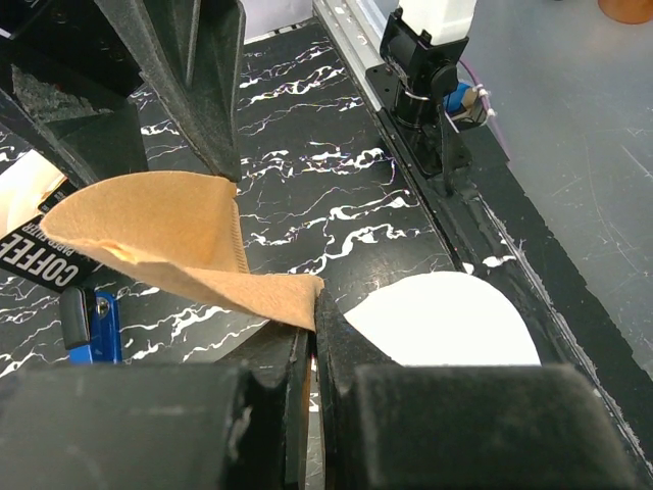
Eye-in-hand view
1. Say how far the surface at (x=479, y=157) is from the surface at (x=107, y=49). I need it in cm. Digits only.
46.2
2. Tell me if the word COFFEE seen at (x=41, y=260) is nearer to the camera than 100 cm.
Yes
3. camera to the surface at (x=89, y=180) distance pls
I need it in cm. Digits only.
15.3
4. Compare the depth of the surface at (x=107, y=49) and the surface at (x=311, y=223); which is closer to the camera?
surface at (x=107, y=49)
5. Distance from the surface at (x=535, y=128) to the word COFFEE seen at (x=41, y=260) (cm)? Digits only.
62.0
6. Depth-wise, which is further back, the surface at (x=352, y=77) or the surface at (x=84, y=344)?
surface at (x=352, y=77)
